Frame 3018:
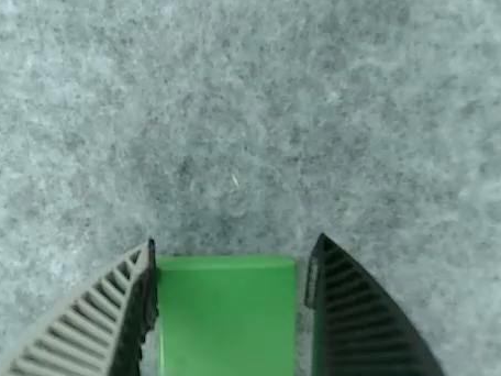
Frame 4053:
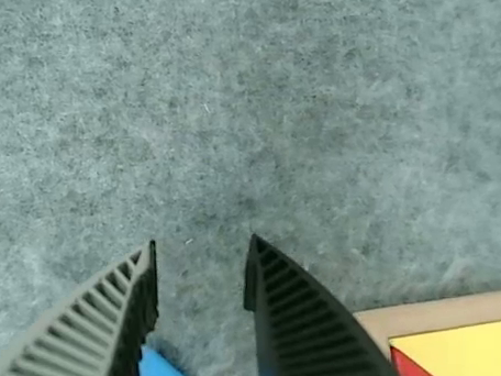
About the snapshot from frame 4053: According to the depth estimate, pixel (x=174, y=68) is 8 in from the camera.
